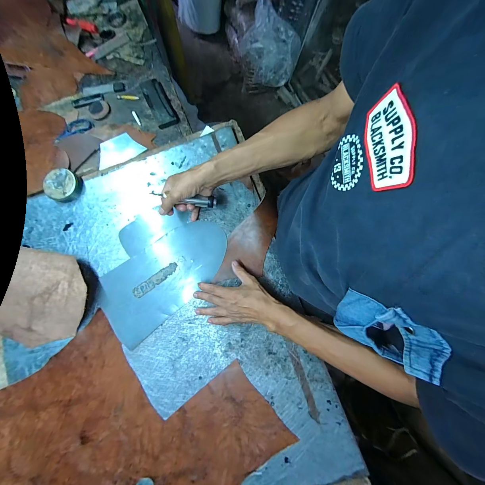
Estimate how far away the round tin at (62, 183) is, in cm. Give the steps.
Edge pixels: (42, 185), (83, 185)
Physical span across the line of sight ≈ 9.6 cm
Span in the image = 83 − 42 = 41 px
Focal length ≈ 220 px
Distance from the camera = focal length × physical span / span in the image = 220 × 9.6 / 41 = 51.5 cm
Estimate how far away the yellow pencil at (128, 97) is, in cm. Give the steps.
Edge pixels: (117, 96), (139, 99)
Physical span across the line of sight ≈ 6.2 cm
Span in the image = √((139 − 117)² + (99 − 96)²) = 22 px
Distance from the camera = focal length × physical span / span in the image = 220 × 6.2 / 22 = 62.0 cm
